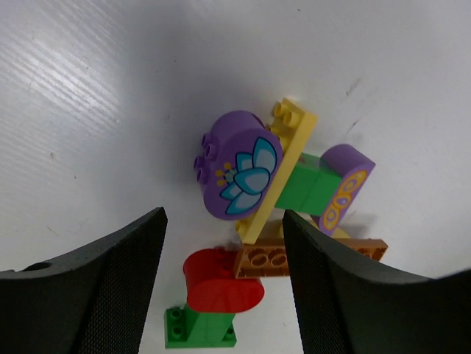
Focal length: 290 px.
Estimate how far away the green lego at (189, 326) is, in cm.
25.1
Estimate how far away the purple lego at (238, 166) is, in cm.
17.5
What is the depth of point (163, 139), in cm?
18.1
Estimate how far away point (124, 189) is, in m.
0.192
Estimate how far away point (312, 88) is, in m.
0.187
